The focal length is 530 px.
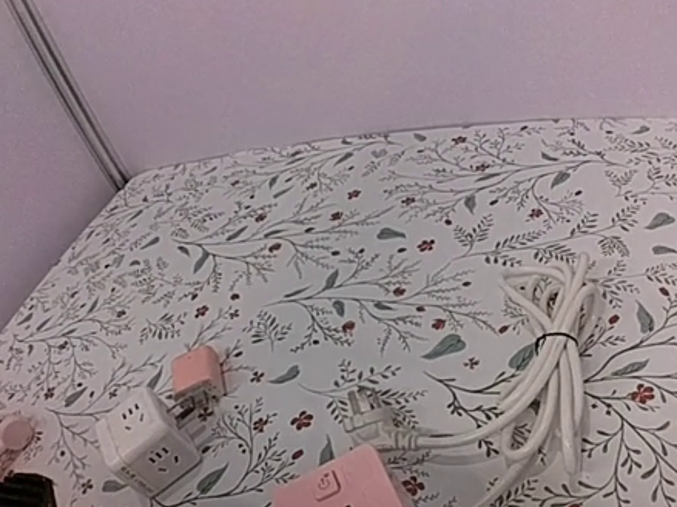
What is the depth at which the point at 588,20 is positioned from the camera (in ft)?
1.598

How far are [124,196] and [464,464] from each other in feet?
2.496

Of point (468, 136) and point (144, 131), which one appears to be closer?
point (468, 136)

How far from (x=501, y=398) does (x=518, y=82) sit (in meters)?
0.400

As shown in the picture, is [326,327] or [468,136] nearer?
[326,327]

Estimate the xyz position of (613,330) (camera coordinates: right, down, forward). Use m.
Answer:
(0.197, 0.054, 0.340)

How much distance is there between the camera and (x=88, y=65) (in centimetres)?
78.9

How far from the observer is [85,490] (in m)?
0.393

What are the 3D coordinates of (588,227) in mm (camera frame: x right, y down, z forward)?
(219, -26, 428)

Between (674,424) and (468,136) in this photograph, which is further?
(468,136)

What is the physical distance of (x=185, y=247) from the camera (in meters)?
0.641

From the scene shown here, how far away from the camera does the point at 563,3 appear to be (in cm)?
48.6

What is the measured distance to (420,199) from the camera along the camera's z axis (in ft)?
1.785

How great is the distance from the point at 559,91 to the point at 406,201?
0.750 ft

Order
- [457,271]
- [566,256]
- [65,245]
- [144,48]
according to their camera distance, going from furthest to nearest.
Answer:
1. [65,245]
2. [144,48]
3. [457,271]
4. [566,256]

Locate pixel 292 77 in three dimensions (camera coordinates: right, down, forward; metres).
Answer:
(-0.064, -0.237, 0.684)

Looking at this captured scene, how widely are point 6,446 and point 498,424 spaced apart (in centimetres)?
49.1

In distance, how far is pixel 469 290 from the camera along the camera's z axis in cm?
42.1

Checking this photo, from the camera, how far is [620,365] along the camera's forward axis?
1.039ft

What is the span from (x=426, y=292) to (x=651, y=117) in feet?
1.180

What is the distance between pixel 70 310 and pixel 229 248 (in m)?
0.246

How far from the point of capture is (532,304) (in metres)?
0.350

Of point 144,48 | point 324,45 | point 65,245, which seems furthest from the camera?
point 65,245
